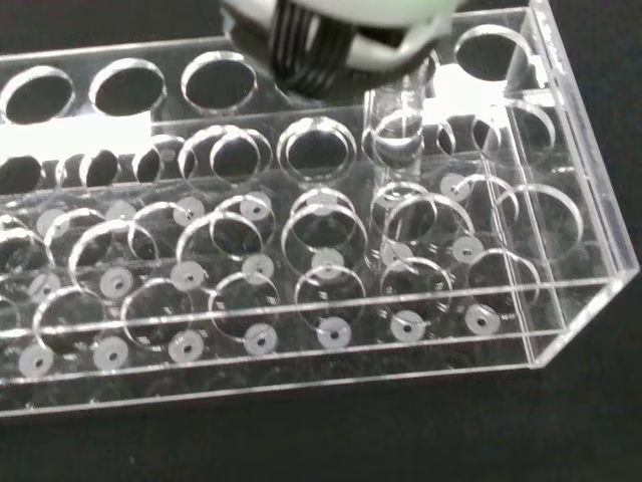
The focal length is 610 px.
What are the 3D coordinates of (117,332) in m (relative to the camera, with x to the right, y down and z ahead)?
(-0.070, 0.031, 0.208)

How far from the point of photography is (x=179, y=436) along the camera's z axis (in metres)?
0.192

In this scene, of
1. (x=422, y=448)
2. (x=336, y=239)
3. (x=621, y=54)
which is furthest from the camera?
(x=621, y=54)

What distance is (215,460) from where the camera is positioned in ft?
0.617

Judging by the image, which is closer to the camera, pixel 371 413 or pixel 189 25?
pixel 371 413

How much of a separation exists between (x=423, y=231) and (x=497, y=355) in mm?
51

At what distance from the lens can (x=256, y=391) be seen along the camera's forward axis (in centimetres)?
19.7

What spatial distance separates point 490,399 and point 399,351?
0.103ft

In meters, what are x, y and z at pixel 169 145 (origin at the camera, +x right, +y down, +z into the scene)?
(-0.062, -0.039, 0.245)

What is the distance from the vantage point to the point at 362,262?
0.712ft

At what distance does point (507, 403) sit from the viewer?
19.3 centimetres

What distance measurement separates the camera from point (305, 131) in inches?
9.61

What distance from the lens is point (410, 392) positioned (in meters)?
0.195

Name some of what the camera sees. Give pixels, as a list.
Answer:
- rack (302,302)
- test tube (400,112)

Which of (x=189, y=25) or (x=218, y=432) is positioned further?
(x=189, y=25)

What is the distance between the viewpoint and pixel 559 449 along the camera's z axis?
0.186 m

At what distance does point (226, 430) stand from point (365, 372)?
47mm

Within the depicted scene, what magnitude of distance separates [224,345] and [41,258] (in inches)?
2.99
